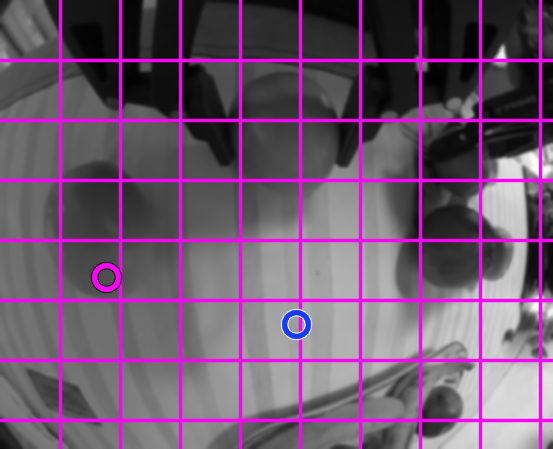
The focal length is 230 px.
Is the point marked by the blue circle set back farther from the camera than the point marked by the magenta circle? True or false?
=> True.
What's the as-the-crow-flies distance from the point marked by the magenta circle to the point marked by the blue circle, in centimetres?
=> 10.9
